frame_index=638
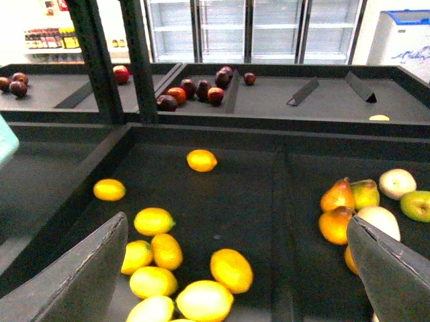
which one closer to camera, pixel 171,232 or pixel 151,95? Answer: pixel 171,232
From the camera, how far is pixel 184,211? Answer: approximately 26.8 inches
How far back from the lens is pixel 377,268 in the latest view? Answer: approximately 3.3 inches
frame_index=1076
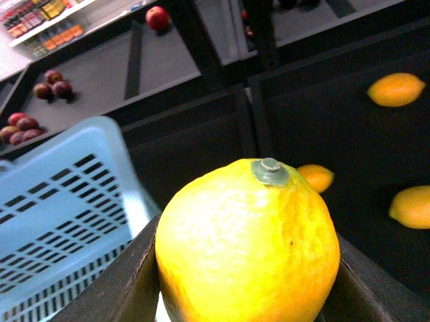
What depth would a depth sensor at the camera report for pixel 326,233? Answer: approximately 2.8 inches
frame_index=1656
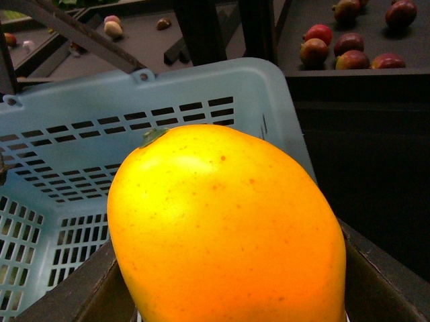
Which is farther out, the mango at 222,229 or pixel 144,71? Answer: pixel 144,71
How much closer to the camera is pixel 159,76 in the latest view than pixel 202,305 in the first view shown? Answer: 6.3 inches
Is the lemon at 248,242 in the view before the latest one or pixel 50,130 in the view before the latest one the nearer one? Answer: the lemon at 248,242 in the view before the latest one
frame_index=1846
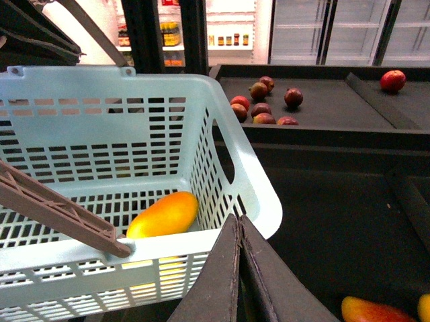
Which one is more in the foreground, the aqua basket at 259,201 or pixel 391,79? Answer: the aqua basket at 259,201
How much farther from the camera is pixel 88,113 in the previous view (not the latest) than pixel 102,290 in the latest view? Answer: 1.6 inches
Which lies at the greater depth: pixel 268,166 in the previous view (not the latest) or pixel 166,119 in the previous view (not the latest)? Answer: pixel 166,119 in the previous view (not the latest)
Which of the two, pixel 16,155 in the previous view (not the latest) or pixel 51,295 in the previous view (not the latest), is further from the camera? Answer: pixel 16,155 in the previous view (not the latest)
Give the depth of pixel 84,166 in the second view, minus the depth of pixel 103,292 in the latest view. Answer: 2.3 inches
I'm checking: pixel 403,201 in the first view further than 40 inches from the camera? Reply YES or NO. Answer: NO
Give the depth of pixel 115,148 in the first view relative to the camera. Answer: approximately 33.1 inches
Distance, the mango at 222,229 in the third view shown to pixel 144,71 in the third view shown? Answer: approximately 8.4 inches
